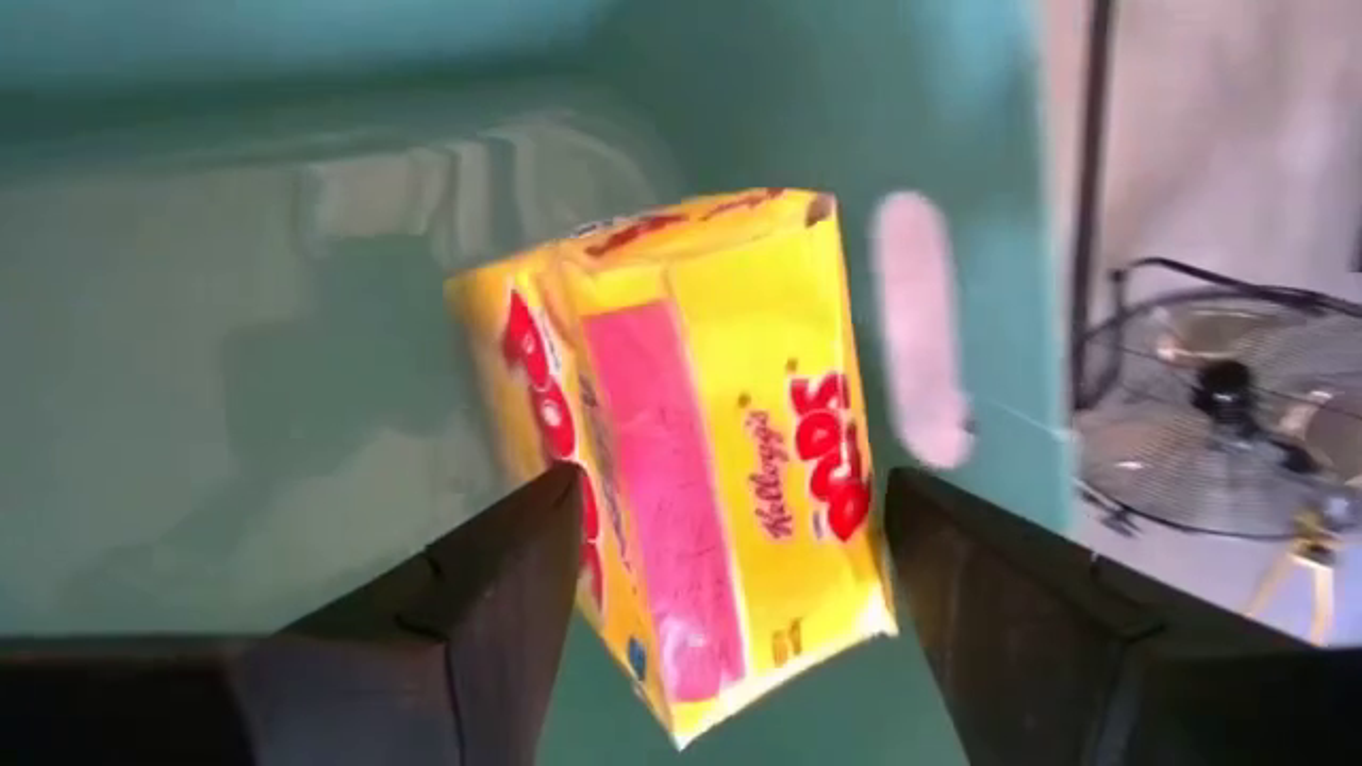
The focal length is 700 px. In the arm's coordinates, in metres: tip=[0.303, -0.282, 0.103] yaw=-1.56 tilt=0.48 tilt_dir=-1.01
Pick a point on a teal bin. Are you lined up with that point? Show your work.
Teal bin: at (254, 277)
Where the gripper would land: (746, 497)
Gap right in the picture ~ -0.080 m
Gap up in the picture ~ 0.036 m
Picture right, in the arm's axes = (cos(yaw), sin(yaw)) = (cos(-1.56), sin(-1.56)) = (0.011, -1.000)
Picture up, in the arm's axes = (-sin(yaw), cos(yaw)) = (1.000, 0.011)
Move = gap right * picture right + gap up * picture up = -0.080 * (0.011, -1.000) + 0.036 * (1.000, 0.011) = (0.035, 0.080) m
New position = tip + move = (0.303, -0.282) + (0.035, 0.080) = (0.338, -0.202) m
Length of the move = sqrt(0.035**2 + 0.080**2) = 0.087 m
Lined up (within 0.02 m)? 0.087 >= 0.02, so no
